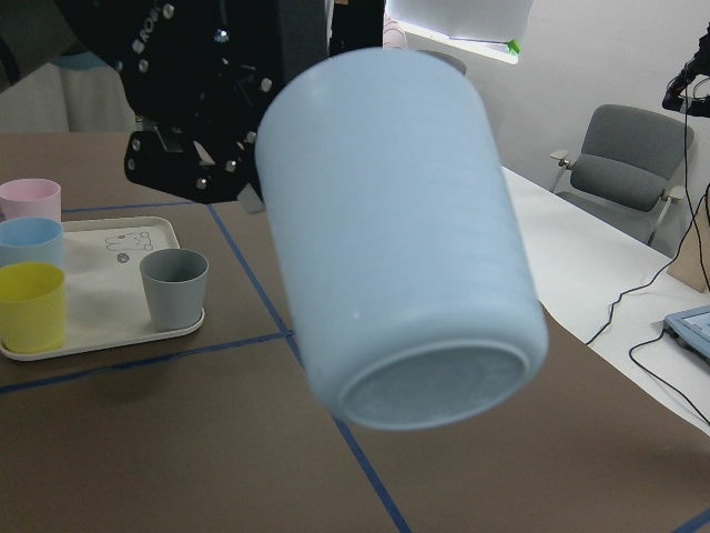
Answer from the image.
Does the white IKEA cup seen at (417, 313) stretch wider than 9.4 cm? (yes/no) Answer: no
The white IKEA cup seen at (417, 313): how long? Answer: 11.8 cm
